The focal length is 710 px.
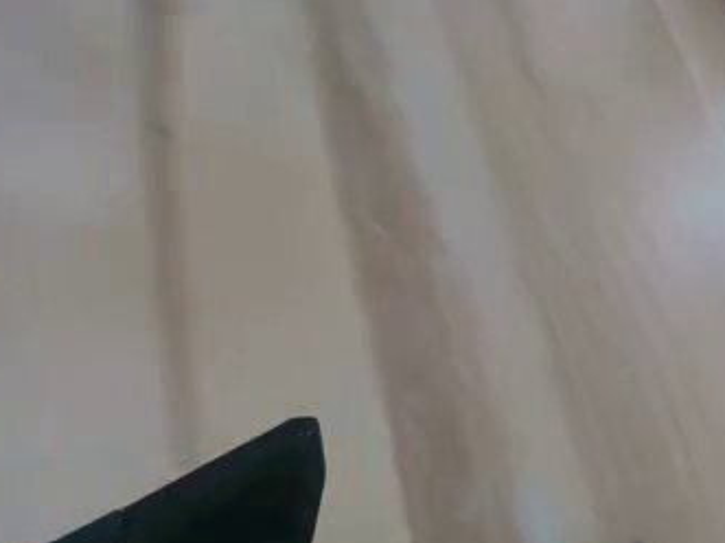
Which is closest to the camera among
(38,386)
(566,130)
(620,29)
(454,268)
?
(38,386)

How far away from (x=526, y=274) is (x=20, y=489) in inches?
5.12

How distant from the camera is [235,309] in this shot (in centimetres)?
18.0

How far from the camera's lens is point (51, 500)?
0.504ft

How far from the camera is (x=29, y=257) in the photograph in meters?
0.18

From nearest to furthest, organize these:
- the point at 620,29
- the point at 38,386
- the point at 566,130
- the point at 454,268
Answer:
the point at 38,386 → the point at 454,268 → the point at 566,130 → the point at 620,29

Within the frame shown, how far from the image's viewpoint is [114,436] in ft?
0.53

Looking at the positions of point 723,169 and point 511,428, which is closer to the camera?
point 511,428

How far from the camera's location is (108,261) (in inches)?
7.16

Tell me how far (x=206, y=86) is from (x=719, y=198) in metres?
0.17

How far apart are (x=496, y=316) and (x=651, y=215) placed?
2.77 inches

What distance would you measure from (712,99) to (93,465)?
9.28 inches

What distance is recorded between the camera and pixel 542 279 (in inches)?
7.85

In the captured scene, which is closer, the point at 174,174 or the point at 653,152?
the point at 174,174

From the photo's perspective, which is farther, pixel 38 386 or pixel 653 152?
pixel 653 152

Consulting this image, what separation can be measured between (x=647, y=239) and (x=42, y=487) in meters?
0.17

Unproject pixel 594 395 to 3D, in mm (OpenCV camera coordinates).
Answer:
(63, 33, 183)

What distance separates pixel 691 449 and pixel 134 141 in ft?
0.56

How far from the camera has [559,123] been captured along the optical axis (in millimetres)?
232

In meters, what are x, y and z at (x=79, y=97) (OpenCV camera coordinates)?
(-0.072, -0.045, 0.204)

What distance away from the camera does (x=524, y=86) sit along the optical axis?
23.7cm

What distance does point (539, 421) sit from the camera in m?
0.18

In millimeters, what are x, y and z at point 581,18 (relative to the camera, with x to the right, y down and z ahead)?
(82, -95, 261)
